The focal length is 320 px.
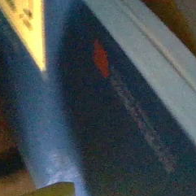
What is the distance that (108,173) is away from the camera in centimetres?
9.0

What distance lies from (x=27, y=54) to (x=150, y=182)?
76 mm

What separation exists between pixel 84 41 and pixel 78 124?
3.0cm

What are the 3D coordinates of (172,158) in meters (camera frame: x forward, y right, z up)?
(0.061, 0.015, -0.012)

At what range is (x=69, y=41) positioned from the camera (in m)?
0.088

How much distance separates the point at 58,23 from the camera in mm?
91

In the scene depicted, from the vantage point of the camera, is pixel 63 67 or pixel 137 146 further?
pixel 63 67

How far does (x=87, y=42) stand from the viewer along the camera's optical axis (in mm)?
80

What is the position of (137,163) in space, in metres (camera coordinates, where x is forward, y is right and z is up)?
(0.074, 0.009, -0.015)

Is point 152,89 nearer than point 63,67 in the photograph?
Yes

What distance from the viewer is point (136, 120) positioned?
7.0cm

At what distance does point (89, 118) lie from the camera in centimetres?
9.1

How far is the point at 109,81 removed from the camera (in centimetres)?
7.5

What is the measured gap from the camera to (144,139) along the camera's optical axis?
69mm

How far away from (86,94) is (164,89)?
0.032 meters

